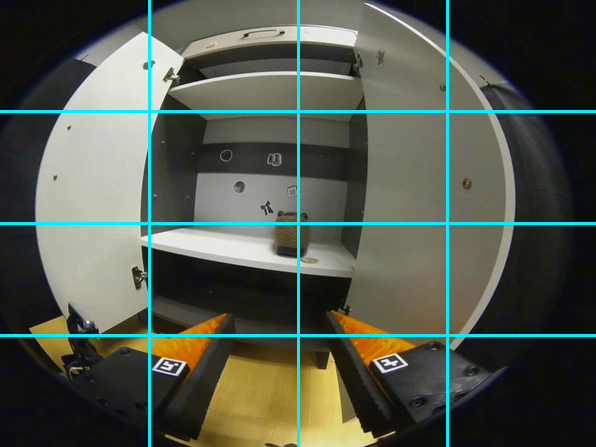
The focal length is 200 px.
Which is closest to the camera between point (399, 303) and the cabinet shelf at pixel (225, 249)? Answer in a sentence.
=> The nearer one is point (399, 303).
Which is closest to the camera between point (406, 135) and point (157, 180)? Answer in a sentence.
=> The closer one is point (406, 135).
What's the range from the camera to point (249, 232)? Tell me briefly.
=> About 62.9cm.
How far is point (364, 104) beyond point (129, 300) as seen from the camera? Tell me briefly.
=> 10.6cm more distance.
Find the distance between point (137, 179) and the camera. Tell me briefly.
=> Somewhere near 32.0cm.
